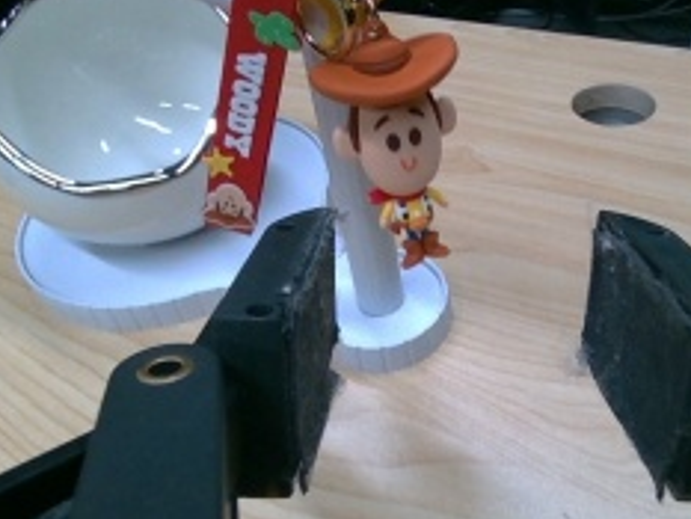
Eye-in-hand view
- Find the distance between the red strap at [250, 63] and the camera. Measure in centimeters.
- That's 18.0 centimeters.
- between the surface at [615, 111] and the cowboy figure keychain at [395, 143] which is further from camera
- The surface at [615, 111] is farther.
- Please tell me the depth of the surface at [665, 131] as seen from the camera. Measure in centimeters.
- The depth is 34.6 centimeters.
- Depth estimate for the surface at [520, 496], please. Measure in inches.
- The depth is 8.5 inches.
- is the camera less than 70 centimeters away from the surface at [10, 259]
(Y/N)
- Y
